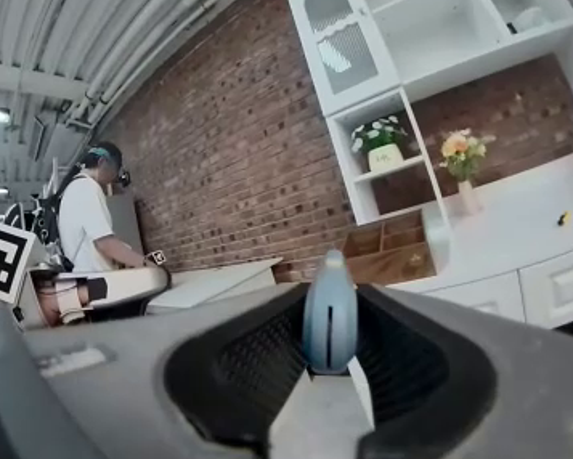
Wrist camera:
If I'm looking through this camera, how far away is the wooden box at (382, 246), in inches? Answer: 19.3
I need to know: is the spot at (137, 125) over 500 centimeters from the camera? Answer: no
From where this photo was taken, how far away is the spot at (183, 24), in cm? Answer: 137.0
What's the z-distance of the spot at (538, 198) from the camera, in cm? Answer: 50.8
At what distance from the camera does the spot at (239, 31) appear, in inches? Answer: 51.3
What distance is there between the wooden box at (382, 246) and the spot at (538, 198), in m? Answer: 0.583
